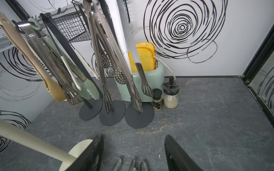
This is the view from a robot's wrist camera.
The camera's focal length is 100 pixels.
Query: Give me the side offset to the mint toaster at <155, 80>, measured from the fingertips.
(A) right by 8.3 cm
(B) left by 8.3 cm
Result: (A) right by 8.3 cm
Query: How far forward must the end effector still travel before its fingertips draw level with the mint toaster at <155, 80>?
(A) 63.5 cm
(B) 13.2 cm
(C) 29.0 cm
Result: (C) 29.0 cm
